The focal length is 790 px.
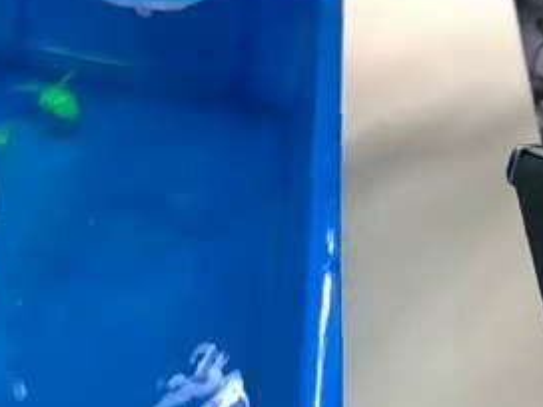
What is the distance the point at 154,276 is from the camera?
0.940 feet

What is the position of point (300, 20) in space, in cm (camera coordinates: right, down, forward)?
(1.1, -8.0, 34.6)

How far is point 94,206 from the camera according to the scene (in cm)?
31.2

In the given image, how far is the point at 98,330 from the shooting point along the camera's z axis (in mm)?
263

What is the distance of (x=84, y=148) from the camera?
34.0 centimetres

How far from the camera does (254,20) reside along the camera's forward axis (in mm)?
352

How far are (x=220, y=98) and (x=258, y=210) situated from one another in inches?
3.01

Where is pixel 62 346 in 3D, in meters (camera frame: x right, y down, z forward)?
(-0.070, 0.048, 0.255)

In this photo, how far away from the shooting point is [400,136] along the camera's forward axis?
0.411 meters

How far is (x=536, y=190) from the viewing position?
97mm

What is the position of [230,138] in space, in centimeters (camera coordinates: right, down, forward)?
(-2.0, -3.0, 36.0)

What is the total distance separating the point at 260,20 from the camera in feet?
1.152

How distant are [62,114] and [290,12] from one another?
0.372 ft

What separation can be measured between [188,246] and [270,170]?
6.3 centimetres

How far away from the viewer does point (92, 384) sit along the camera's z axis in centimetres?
24.6
